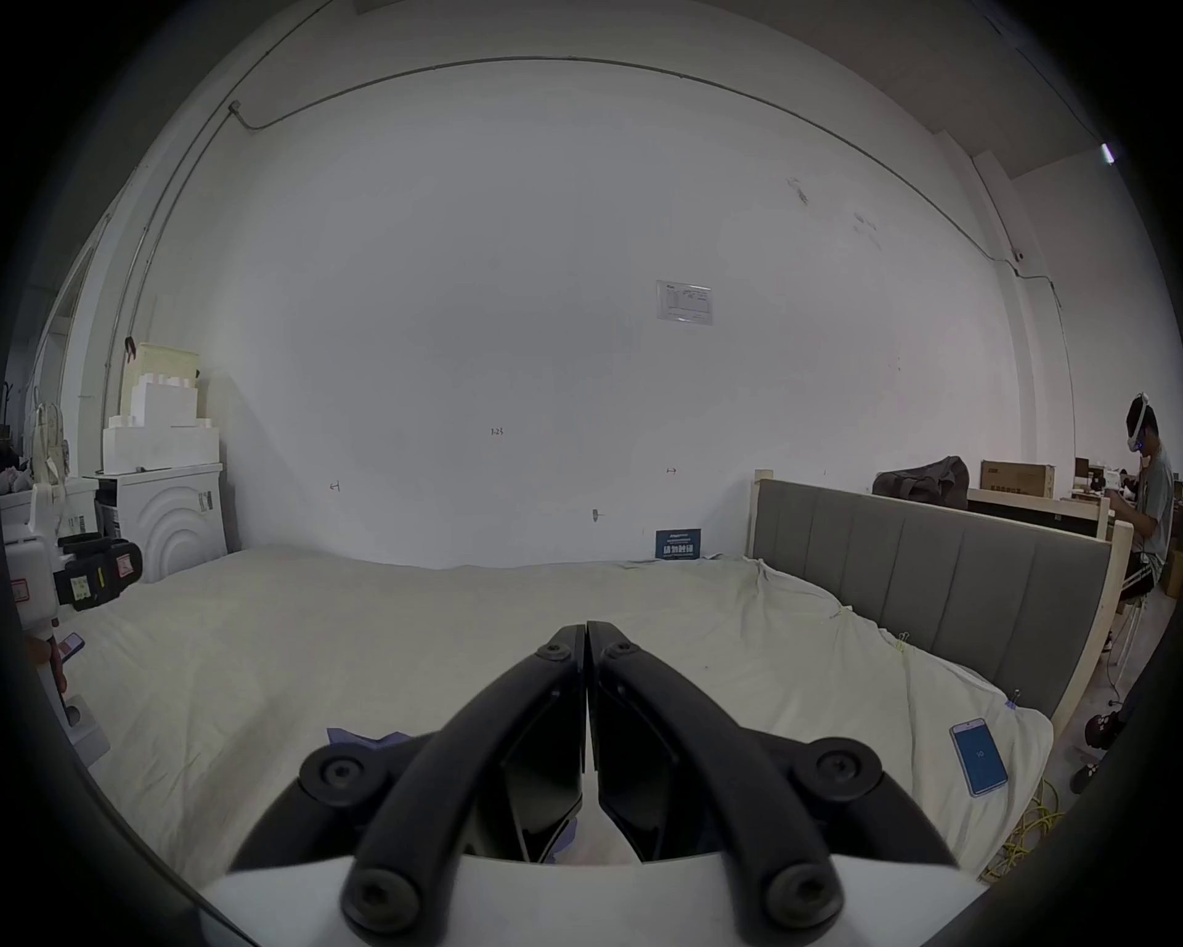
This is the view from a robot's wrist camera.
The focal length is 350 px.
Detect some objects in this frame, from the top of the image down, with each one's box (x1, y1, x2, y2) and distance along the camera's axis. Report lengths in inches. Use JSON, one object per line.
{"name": "white paper notice", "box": [657, 281, 713, 325], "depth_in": 47.2}
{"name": "dark blue sign", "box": [655, 529, 701, 560], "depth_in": 49.5}

